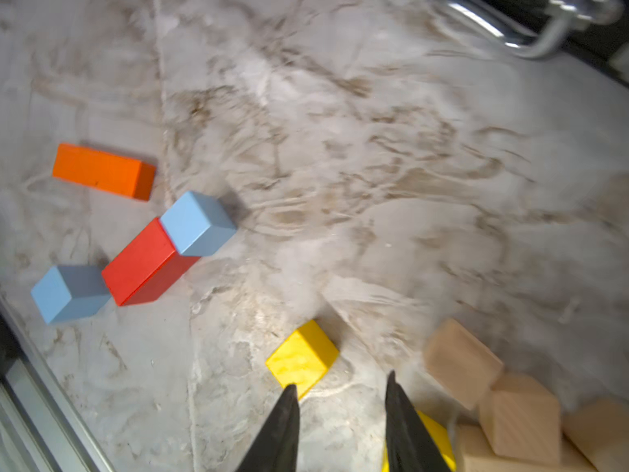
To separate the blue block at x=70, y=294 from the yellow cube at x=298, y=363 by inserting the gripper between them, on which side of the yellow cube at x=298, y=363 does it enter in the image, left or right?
Left.
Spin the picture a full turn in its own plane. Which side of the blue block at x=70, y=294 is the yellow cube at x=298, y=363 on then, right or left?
Right.
